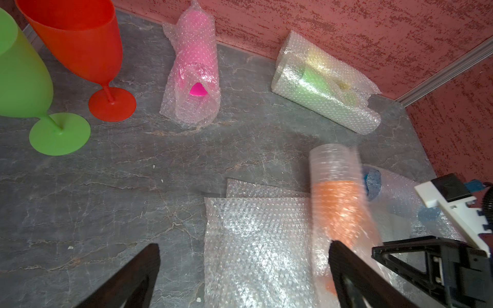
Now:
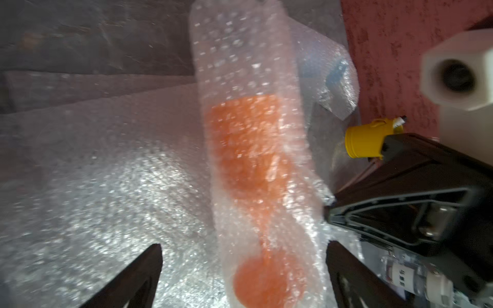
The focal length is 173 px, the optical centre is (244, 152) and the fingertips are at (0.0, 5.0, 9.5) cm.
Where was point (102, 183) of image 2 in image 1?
[246, 248]
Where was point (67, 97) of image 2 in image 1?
[243, 193]
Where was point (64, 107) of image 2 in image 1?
[242, 199]
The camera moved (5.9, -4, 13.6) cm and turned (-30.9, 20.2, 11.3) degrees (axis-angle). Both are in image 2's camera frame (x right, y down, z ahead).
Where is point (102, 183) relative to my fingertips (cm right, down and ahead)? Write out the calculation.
Match in image 1: (246, 248)
Lens distortion: small
Without the rotation = (246, 248) rotated by (30.9, -20.2, -11.3) degrees = (194, 152)
Parallax in x = 194 − 102 = 92 px
Pixels from centre = 194 − 244 = -50 px
Depth = (focal length × move right − pixels from centre × move ahead) / parallax = (173 × 5.9 − (-50) × 13.6) / 92 = (1020.7 − (-680)) / 92 = 1700.7 / 92 = 18.5 cm
Right of the camera ≈ -15.3 cm
Down from the camera ≈ 3.1 cm
Offset = (right, down, depth) − fingertips = (-15.3, 3.1, 18.5) − (0.0, 5.0, 9.5) = (-15.3, -1.9, 9.0) cm
Between the fingers? no
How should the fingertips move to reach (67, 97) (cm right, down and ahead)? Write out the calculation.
Match in image 1: (243, 193)
Lens distortion: small
Without the rotation = (243, 193) rotated by (30.9, -20.2, -11.3) degrees = (176, 102)
Parallax in x = 176 − 67 = 109 px
Pixels from centre = 176 − 244 = -68 px
Depth = (focal length × move right − pixels from centre × move ahead) / parallax = (173 × 5.9 − (-68) × 13.6) / 109 = (1020.7 − (-924.8)) / 109 = 1945.5 / 109 = 17.8 cm
Right of the camera ≈ -18.3 cm
Down from the camera ≈ -5.4 cm
Offset = (right, down, depth) − fingertips = (-18.3, -5.4, 17.8) − (0.0, 5.0, 9.5) = (-18.3, -10.4, 8.3) cm
Between the fingers? no
